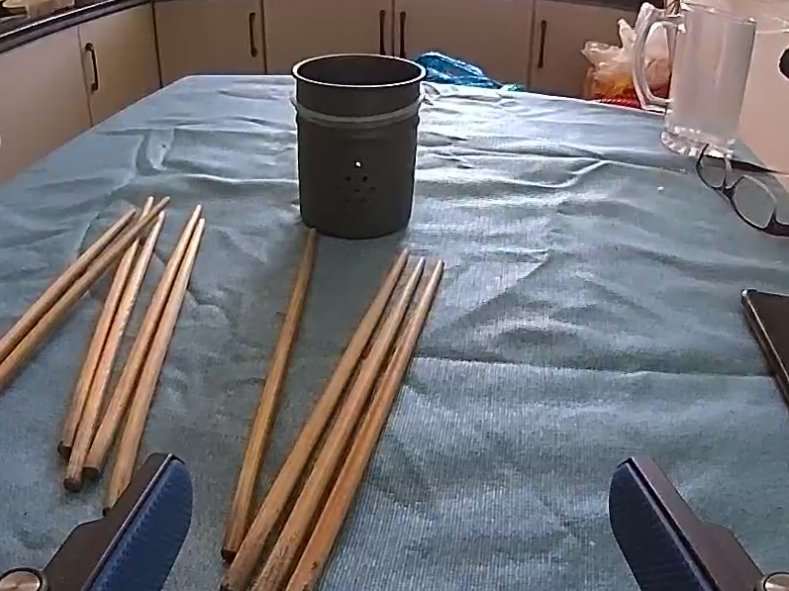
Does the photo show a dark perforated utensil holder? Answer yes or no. yes
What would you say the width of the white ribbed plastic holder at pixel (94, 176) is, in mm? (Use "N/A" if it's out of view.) N/A
